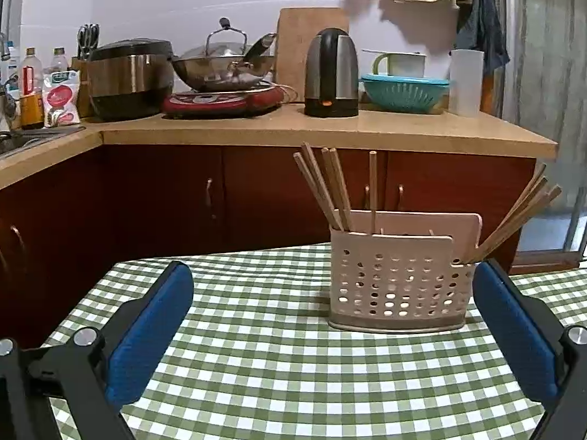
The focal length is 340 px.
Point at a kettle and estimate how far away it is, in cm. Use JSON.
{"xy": [332, 63], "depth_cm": 81.2}
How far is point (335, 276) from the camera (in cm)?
38.7
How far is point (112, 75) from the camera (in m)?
0.797
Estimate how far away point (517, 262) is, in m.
1.597
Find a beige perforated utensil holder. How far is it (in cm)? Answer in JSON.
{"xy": [396, 280], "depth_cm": 37.5}
